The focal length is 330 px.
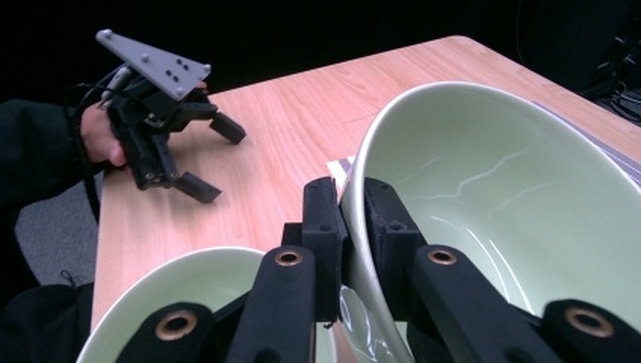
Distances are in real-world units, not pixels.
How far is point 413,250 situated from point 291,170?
0.981ft

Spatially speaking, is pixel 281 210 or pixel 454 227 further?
pixel 281 210

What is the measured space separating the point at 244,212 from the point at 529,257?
0.247m

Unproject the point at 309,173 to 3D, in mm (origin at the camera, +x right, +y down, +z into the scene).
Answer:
(-12, -9, 360)

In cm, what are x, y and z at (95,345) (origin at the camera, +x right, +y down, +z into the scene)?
(-11.8, 8.7, 17.2)

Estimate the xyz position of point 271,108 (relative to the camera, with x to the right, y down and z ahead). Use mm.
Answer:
(-67, -101, 453)

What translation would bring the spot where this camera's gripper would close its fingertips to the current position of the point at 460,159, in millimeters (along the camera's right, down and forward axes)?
(58, -17, 43)

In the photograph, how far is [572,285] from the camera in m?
0.133

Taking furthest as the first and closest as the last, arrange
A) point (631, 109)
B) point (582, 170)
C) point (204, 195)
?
point (631, 109), point (204, 195), point (582, 170)

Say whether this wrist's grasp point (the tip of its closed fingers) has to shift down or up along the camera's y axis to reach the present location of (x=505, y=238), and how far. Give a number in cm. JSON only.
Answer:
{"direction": "down", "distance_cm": 2.1}

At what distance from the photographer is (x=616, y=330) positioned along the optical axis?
0.051 m

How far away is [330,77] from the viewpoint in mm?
503

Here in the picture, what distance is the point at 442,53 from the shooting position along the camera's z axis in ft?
1.786

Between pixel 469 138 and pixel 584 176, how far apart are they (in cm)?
4.4

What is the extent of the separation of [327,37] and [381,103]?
856 mm

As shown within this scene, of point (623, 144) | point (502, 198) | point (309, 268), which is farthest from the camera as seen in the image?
point (623, 144)

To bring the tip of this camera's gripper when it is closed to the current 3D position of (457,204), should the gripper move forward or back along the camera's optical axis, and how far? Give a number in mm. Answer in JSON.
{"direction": "forward", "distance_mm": 51}

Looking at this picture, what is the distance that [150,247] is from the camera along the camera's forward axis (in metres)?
0.302

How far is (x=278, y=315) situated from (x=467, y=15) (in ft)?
5.440

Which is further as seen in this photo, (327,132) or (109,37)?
(327,132)

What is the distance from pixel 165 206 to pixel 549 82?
0.533m

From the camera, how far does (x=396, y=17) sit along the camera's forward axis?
4.182 feet

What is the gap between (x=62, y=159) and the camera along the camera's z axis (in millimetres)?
335

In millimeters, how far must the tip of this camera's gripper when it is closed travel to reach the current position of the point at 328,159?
264

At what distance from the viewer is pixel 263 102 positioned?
46.4cm

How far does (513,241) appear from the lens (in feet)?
0.503

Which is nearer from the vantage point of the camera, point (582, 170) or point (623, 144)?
point (582, 170)
